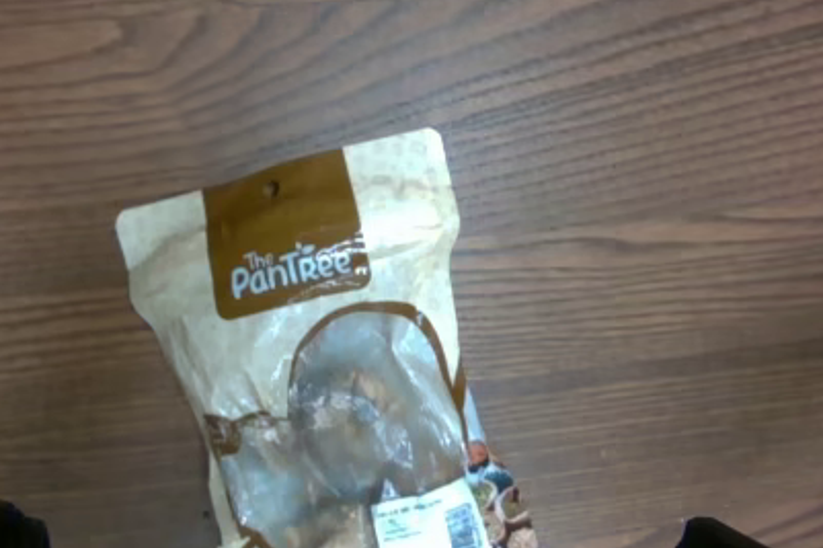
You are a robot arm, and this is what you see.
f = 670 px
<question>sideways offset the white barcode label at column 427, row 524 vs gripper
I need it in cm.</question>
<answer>right: 3.3</answer>
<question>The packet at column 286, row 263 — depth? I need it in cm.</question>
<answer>29.1</answer>
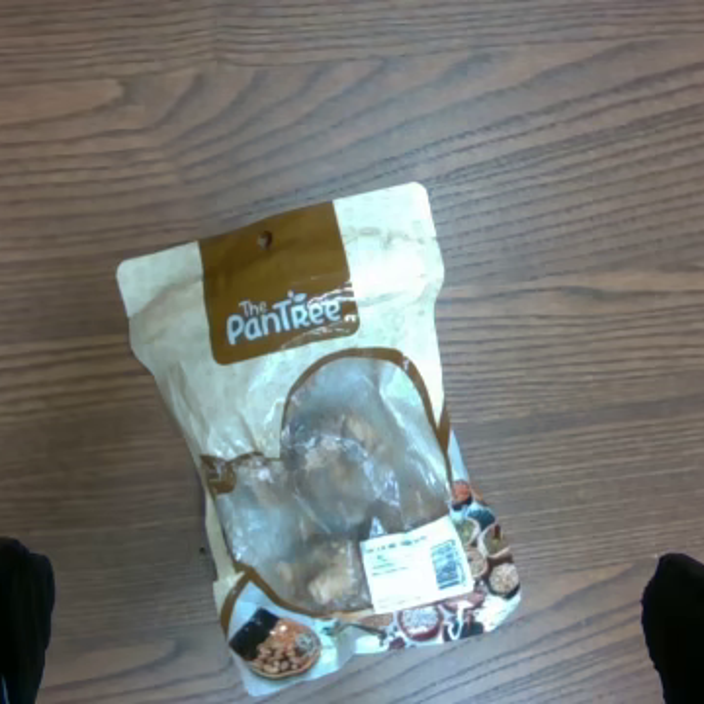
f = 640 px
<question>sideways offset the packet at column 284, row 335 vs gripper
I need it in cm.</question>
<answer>left: 2.8</answer>
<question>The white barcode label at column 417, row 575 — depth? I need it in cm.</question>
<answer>30.2</answer>
